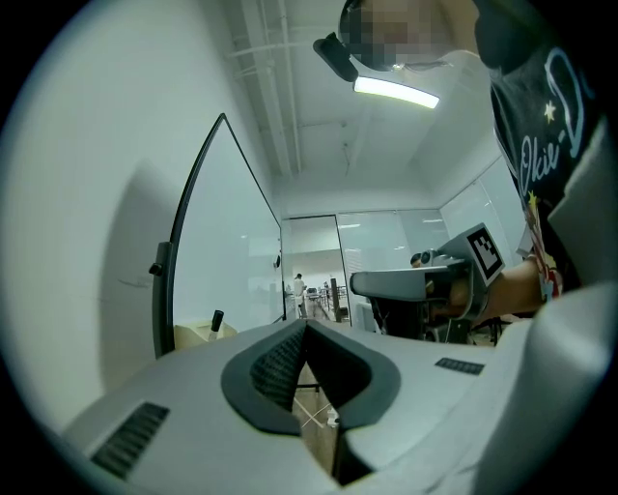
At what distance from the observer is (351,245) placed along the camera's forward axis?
2.25 metres

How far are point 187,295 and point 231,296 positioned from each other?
0.21 meters

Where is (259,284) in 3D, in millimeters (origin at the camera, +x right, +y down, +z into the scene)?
(-266, 198, 751)

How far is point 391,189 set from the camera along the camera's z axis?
2.50m

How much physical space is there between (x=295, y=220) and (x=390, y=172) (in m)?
2.25

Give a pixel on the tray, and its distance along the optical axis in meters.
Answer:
[196,336], 0.202 meters

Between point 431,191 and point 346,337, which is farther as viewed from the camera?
point 431,191

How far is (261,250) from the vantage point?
2.743 ft

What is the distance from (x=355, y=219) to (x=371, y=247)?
1.711 feet

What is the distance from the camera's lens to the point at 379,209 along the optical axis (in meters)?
2.39

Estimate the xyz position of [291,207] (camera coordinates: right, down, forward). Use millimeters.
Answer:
(-300, -702, 2443)

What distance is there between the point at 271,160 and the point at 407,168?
288.3 centimetres

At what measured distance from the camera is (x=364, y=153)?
7.830 ft

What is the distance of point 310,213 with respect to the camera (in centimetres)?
240.4

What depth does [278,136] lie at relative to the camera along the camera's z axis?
175.5 centimetres

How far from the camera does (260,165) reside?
187.7 centimetres

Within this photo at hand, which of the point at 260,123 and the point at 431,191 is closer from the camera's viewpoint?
the point at 260,123

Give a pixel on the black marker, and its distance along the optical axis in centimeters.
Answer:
[217, 320], 21.4 centimeters

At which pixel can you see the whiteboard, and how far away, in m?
[227, 242], 0.477 m

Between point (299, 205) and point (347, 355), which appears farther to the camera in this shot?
point (299, 205)
